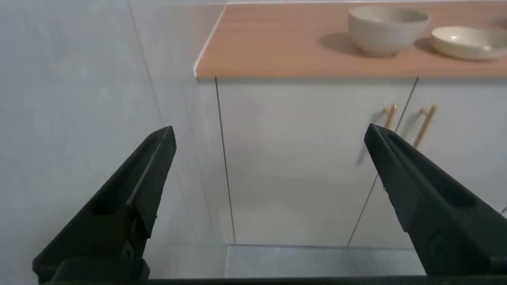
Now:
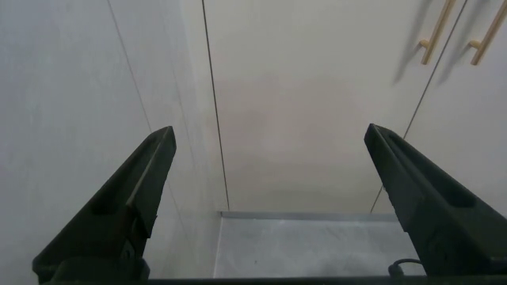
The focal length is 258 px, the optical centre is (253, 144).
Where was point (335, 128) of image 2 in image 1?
[315, 192]
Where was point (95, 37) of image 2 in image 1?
[171, 202]
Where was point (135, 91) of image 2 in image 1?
[185, 210]
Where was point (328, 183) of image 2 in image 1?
[312, 225]
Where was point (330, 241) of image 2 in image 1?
[316, 266]
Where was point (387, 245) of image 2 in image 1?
[362, 269]
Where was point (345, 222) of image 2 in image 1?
[329, 250]
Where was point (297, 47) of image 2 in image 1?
[285, 147]
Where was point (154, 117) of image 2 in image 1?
[192, 215]
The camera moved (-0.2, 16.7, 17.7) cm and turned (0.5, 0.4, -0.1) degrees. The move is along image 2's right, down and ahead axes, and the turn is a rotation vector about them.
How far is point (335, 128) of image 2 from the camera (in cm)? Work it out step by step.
In image 1: (315, 192)
Lens distortion: small
With the camera's turn undone = (315, 192) rotated by (-0.5, -0.4, 0.1) degrees = (313, 194)
Disparity in y = 194 − 128 = 66 px
Pixels from centre = 194 − 144 = 50 px
Depth = (focal length × move down − pixels from centre × move ahead) ÷ disparity = (258 × 16.7 − 50 × 17.7) ÷ 66 = (4308.6 − 885) ÷ 66 = 3423.6 ÷ 66 = 51.9 cm
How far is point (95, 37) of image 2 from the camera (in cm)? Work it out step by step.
In image 1: (171, 202)
Lens distortion: small
With the camera's turn undone = (171, 202) rotated by (-0.5, -0.4, 0.1) degrees = (169, 204)
Disparity in y = 204 − 37 = 167 px
Pixels from centre = 204 − 144 = 60 px
Depth = (focal length × move down − pixels from centre × move ahead) ÷ disparity = (258 × 16.7 − 60 × 17.7) ÷ 167 = (4308.6 − 1062) ÷ 167 = 3246.6 ÷ 167 = 19.4 cm
